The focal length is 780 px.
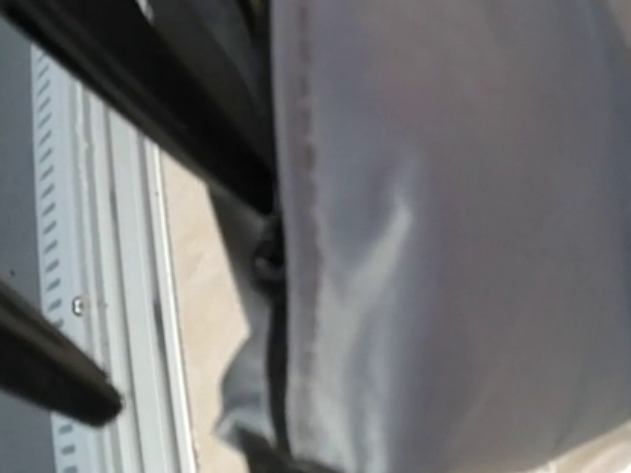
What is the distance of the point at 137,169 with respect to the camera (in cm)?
35.2

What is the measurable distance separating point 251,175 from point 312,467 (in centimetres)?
4.1

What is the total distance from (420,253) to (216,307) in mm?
220

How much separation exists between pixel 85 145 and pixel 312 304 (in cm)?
32.9

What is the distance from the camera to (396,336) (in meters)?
0.08

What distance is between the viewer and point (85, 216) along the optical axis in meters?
0.38

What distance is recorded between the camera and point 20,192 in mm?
451

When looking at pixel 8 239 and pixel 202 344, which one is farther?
pixel 8 239

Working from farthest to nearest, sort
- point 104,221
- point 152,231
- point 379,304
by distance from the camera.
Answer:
point 104,221
point 152,231
point 379,304

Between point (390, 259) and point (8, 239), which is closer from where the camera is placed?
point (390, 259)

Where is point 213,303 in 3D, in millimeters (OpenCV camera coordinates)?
(-40, 26, 300)

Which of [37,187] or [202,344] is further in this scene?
[37,187]

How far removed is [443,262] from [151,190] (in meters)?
0.27

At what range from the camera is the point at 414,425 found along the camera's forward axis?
8.5 cm

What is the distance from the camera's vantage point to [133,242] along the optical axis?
1.148 feet

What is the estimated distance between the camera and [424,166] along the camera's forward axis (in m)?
0.09

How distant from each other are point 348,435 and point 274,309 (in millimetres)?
17

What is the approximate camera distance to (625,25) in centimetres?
18.1

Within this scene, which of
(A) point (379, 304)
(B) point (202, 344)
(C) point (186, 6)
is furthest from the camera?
(B) point (202, 344)

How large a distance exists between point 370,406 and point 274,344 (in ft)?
0.05

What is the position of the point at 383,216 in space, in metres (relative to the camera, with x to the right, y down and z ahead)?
(0.008, -0.002, 0.086)

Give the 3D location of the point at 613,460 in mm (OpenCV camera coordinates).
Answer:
(71, 54, 176)

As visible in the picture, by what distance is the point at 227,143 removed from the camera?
107 mm
